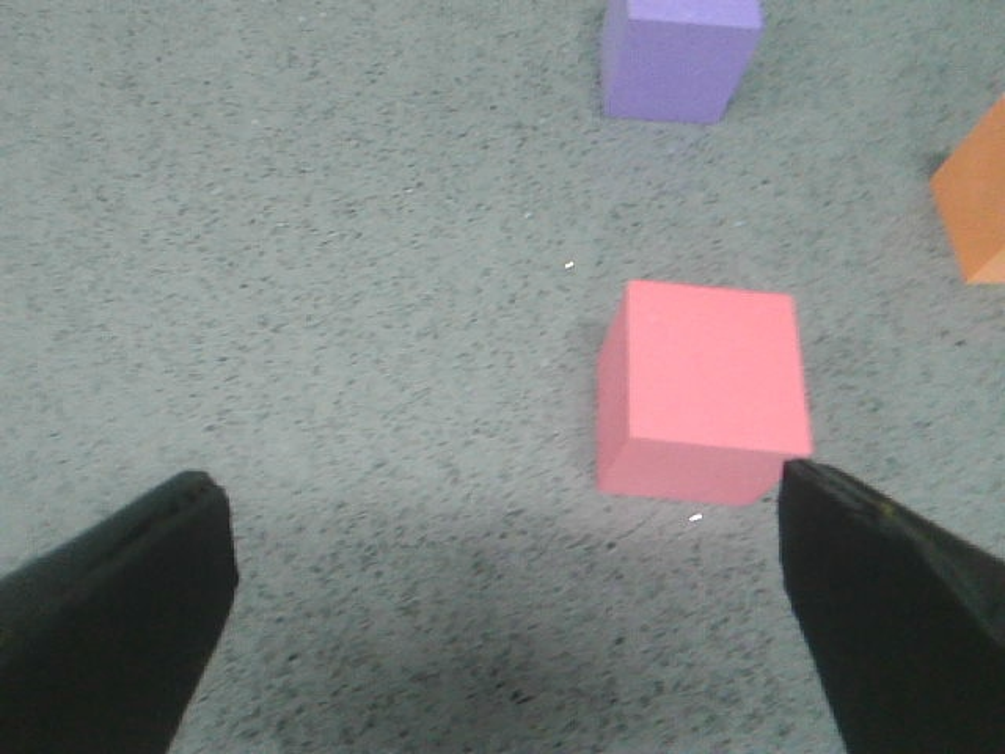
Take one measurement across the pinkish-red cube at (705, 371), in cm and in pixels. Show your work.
True size ≈ 8.2 cm
Opposite edges: (702, 501), (708, 287)
Size in pixels = sqrt((708 - 702)^2 + (501 - 287)^2) = 214 px
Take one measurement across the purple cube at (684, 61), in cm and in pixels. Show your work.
True size ≈ 6.9 cm
Opposite edges: (603, 61), (748, 61)
Size in pixels = 748 - 603 = 145 px
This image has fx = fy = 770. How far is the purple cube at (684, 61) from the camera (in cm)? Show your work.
Depth = focal length * true size / size in pixels = 770 * 6.9 / 145 = 36.6 cm
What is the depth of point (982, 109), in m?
0.419
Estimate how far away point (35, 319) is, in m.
0.318
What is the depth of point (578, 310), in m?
0.339
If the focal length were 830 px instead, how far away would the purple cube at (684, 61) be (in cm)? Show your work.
Depth = focal length * true size / size in pixels = 830 * 6.9 / 145 = 39.5 cm
